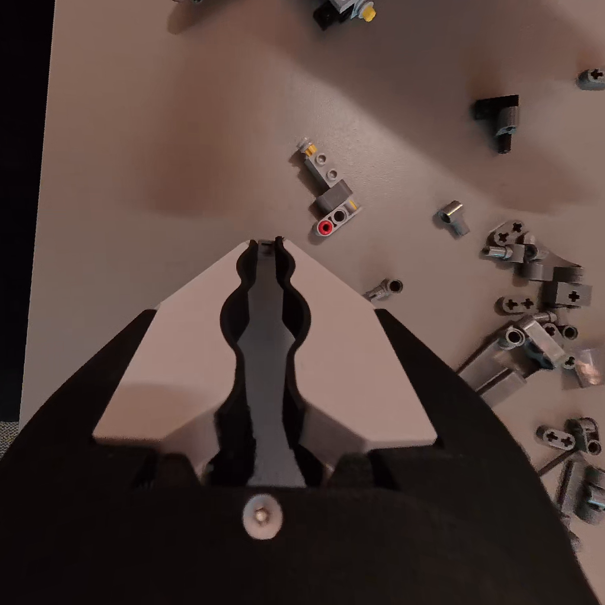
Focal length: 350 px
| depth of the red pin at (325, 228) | 154mm |
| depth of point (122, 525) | 48mm |
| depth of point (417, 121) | 158mm |
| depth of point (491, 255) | 167mm |
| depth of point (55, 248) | 142mm |
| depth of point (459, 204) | 158mm |
